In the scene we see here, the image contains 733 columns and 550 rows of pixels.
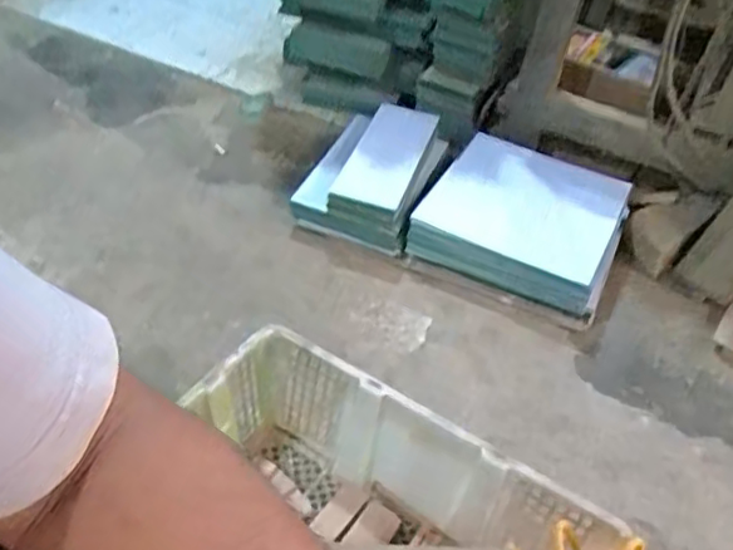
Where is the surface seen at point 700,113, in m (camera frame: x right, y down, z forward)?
(0.610, -0.294, 1.302)

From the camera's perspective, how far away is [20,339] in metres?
0.254

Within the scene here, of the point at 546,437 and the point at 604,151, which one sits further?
the point at 604,151

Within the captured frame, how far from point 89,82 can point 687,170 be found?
1.238 meters

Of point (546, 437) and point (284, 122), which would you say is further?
point (284, 122)

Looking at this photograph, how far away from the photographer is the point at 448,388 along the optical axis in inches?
41.30

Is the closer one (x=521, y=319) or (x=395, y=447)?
(x=395, y=447)

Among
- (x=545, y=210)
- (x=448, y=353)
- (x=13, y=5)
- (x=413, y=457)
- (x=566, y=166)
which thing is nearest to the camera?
(x=413, y=457)

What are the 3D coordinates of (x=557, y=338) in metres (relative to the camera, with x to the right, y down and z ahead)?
(0.316, 0.105, 1.179)

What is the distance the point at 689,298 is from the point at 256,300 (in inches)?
30.53

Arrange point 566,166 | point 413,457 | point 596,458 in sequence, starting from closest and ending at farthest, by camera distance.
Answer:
point 413,457 < point 596,458 < point 566,166

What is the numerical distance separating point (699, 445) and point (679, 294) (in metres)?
0.338

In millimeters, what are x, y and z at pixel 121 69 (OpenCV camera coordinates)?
(-548, -458, 1594)

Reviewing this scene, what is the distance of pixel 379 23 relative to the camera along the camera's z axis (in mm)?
1444

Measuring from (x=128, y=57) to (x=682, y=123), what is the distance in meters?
1.188

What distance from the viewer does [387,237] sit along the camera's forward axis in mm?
1205

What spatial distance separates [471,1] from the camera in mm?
1351

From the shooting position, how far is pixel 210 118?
1497mm

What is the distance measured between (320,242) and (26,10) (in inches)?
42.65

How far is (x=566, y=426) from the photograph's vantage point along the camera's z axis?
3.403ft

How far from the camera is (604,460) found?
1.002 meters

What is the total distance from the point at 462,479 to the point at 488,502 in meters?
0.042

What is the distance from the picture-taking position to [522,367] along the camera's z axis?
1.121m
